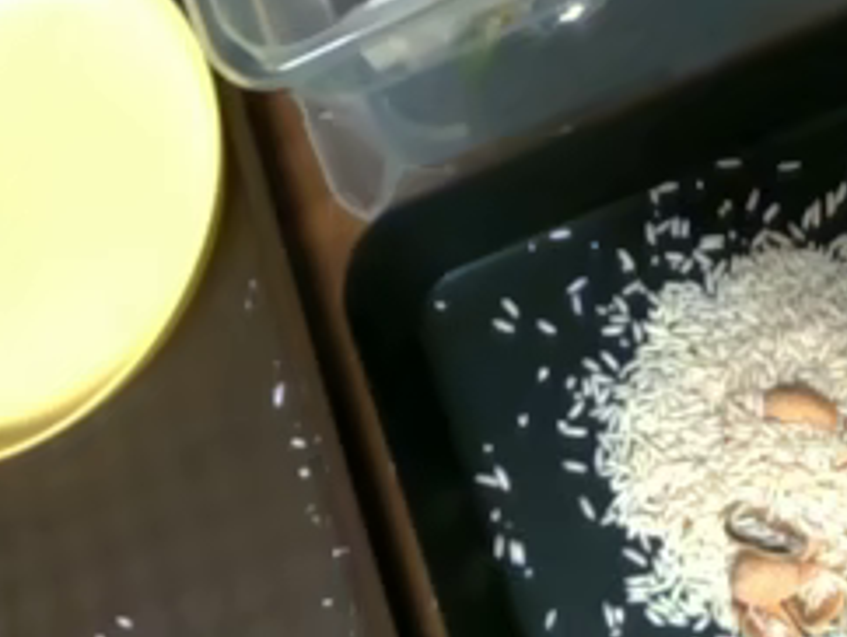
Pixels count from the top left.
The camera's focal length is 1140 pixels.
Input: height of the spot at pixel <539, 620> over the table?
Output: 0.0cm
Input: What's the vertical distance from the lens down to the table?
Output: 32.1cm
